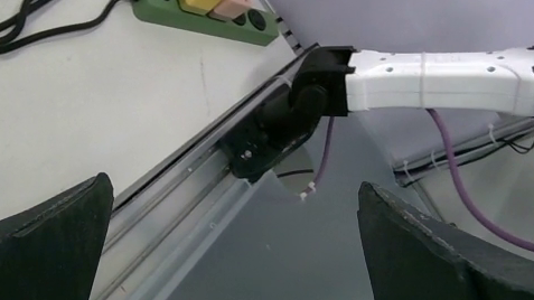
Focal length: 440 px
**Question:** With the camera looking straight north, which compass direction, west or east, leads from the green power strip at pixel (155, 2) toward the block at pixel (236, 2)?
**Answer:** East

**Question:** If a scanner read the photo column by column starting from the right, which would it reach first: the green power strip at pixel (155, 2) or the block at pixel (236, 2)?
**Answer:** The block

